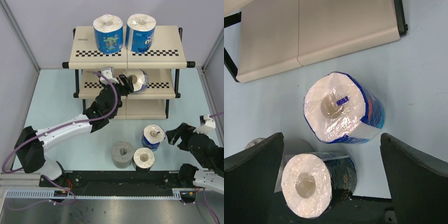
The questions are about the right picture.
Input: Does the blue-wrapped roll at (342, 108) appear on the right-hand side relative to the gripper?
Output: yes
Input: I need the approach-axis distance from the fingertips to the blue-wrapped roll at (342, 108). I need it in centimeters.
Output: roughly 9.5 cm
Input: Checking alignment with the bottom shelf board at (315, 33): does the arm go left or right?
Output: left
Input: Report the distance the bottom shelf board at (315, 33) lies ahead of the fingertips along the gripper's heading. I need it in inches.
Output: roughly 13.2 in
